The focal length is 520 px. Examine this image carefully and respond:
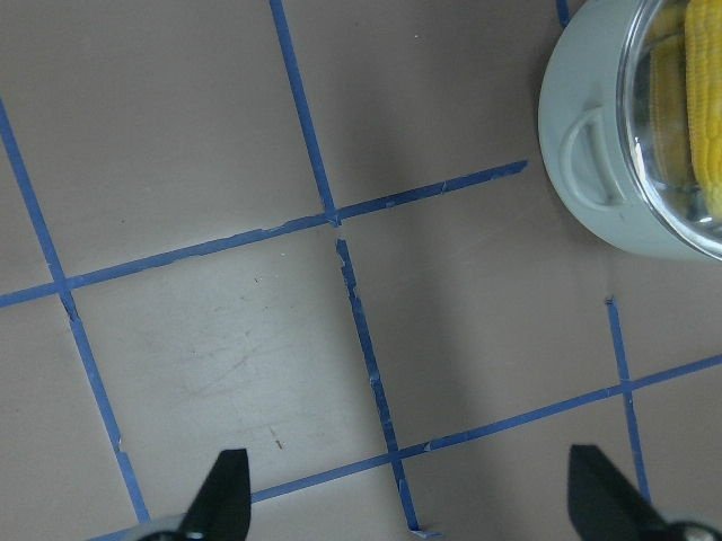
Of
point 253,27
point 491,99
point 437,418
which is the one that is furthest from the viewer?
point 437,418

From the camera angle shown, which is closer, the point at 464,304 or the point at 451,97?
the point at 451,97

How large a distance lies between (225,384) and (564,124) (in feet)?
1.179

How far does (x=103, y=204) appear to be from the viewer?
0.438m

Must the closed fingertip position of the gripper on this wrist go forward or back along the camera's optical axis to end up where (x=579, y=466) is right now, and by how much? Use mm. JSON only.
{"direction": "back", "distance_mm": 23}

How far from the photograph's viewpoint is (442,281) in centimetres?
48.1

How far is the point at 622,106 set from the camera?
13.39 inches

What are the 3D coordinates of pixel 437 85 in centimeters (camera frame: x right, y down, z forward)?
(6.3, -16.3, 45.4)

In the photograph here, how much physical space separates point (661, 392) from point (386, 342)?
0.286 metres

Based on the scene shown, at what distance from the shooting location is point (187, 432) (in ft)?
1.560

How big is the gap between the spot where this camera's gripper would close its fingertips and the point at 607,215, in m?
0.322

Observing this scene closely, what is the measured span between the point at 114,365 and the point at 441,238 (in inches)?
12.25

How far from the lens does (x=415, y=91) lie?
1.486ft

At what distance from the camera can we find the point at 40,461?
0.464m

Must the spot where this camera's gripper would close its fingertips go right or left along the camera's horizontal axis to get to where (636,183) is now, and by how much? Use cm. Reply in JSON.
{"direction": "right", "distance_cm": 16.9}

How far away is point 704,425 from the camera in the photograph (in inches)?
21.06

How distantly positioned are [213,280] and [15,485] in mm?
258

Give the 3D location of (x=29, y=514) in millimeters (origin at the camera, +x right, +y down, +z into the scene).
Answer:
(-302, 219, 471)

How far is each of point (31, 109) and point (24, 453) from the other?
11.70 inches

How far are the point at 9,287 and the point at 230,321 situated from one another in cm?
18.5

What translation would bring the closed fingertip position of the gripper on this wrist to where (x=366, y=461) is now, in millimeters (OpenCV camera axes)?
(-11, 123, 339)

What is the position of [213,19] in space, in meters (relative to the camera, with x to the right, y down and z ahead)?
(-0.123, -0.207, 0.426)

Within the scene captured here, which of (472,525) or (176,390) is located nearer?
(176,390)

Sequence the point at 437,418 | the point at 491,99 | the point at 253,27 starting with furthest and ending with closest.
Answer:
1. the point at 437,418
2. the point at 491,99
3. the point at 253,27

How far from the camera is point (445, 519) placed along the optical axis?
517 millimetres

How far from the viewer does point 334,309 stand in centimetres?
47.4
